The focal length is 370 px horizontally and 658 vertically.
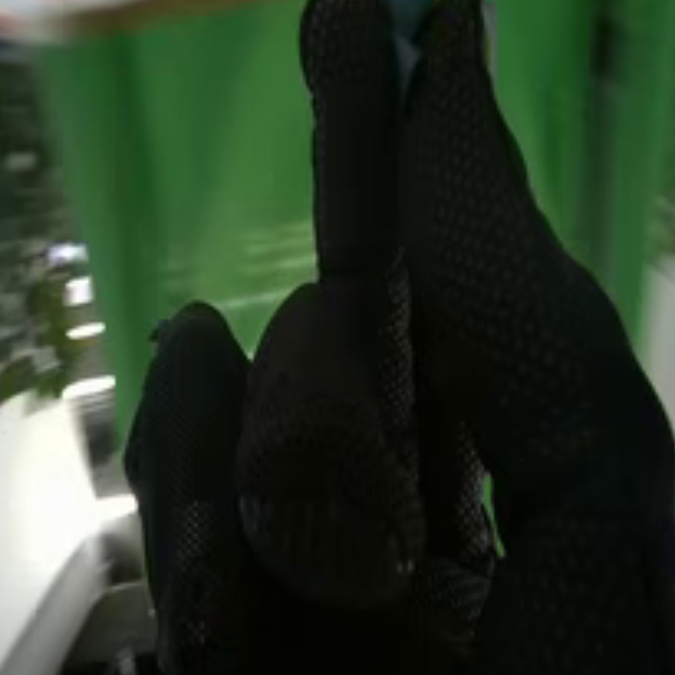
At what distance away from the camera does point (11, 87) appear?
2.128m

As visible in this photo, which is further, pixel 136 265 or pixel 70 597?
pixel 70 597

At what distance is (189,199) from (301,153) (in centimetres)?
39.5

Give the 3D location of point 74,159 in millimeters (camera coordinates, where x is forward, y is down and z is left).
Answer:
(1177, -324, 852)

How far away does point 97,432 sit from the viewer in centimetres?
316.8

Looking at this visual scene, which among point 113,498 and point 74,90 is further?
point 113,498

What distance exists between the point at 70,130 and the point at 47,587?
100.74 inches

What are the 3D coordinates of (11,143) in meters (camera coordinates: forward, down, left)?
(2.165, -0.653, 1.946)

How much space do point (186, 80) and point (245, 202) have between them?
0.284 metres

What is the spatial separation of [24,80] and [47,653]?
89.93 inches

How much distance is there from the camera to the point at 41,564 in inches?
106.63

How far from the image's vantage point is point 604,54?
13.46 inches

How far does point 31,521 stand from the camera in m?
2.632

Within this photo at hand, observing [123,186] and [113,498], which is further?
[113,498]

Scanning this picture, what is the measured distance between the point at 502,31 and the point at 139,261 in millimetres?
1252

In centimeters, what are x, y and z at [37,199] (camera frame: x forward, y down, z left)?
(227.1, -48.7, 187.6)

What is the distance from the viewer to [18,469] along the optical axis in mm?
2532

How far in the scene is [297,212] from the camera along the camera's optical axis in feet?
4.240

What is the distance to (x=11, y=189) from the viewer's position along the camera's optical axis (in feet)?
7.216

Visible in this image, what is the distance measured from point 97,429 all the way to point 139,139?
254.8 centimetres

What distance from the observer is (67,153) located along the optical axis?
1.173 metres
